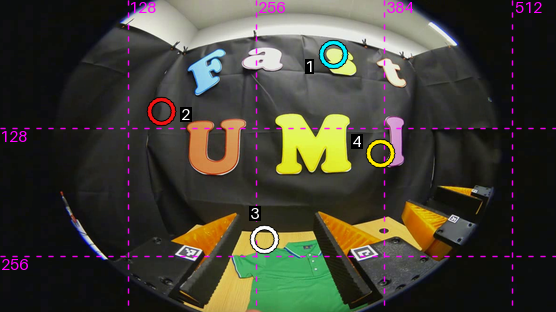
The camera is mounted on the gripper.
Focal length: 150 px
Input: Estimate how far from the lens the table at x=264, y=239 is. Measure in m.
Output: 0.583 m
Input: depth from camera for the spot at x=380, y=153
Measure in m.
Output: 0.612 m
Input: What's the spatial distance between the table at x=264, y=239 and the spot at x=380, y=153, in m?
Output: 0.707 m
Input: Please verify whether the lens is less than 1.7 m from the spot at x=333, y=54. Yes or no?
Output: yes
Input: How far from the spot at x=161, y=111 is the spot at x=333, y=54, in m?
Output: 1.066 m
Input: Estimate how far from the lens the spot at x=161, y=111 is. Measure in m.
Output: 0.618 m
